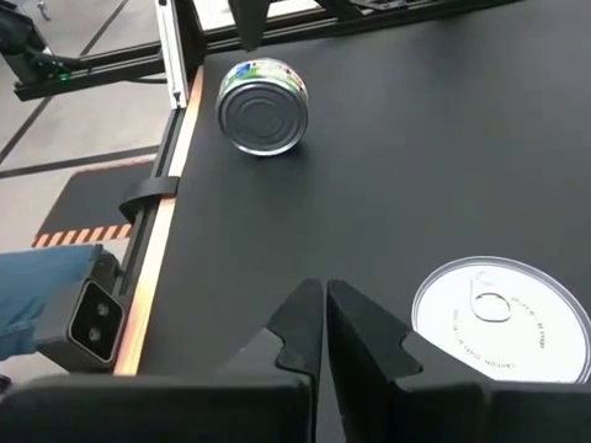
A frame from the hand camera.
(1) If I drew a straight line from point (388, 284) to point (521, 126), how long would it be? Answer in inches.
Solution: 8.0 inches
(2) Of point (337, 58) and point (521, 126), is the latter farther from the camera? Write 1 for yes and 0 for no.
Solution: 0
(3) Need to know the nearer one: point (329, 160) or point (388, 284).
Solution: point (388, 284)
